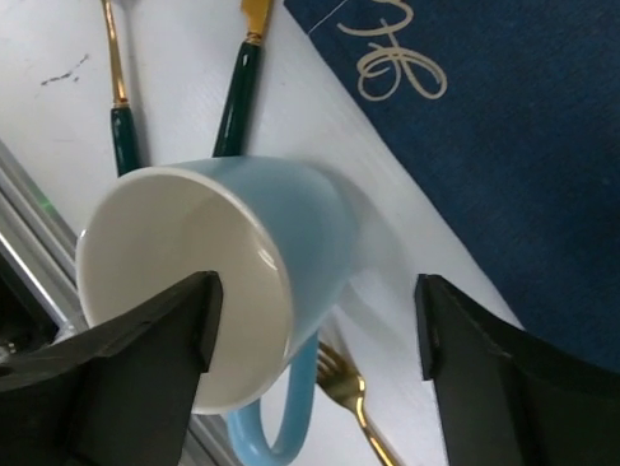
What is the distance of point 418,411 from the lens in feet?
0.826

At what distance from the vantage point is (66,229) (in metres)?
0.318

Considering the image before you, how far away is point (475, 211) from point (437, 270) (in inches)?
1.35

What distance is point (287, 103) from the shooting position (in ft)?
0.787

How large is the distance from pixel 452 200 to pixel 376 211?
0.037m

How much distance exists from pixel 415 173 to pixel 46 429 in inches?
6.97

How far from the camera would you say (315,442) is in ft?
0.925

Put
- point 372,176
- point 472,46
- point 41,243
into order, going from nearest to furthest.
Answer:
point 472,46, point 372,176, point 41,243

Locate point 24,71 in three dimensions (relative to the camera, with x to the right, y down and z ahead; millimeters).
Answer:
(-169, -96, 300)

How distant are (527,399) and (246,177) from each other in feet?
0.375

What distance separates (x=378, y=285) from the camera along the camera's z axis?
24.3cm

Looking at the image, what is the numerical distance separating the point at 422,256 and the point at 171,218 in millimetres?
114

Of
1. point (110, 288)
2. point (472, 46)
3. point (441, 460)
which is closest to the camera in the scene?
point (110, 288)

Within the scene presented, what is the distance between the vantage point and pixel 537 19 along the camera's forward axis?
18.7 cm

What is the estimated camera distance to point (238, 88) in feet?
0.787

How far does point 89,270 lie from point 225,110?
10.7 centimetres

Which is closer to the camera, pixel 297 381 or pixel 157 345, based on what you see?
pixel 157 345

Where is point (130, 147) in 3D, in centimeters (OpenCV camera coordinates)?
(-9.5, -4.6, 27.0)

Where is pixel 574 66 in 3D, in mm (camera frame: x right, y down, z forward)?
(103, -65, 186)

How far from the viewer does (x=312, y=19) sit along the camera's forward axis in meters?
0.210

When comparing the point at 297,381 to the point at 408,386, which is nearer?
the point at 297,381

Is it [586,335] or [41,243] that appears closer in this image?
[586,335]

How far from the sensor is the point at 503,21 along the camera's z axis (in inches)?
7.57
